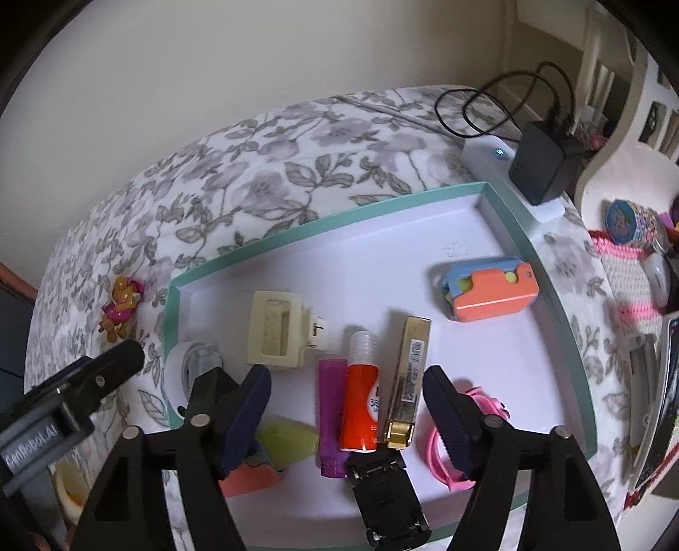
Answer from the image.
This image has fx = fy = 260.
[INFO] more distant: the orange-and-blue boxy toy at pixel (488, 293) or the white floor at pixel (467, 237): the white floor
[INFO] d(the orange-and-white glue stick at pixel (361, 394), the slim gold rectangular case at pixel (408, 382)): 2.8 centimetres
[INFO] deeper object, the spot at (231, 345) vs the purple cylindrical tube at pixel (331, 420): the spot at (231, 345)
[INFO] the orange-and-white glue stick at pixel (361, 394) vs the spot at (390, 131) closest: the orange-and-white glue stick at pixel (361, 394)
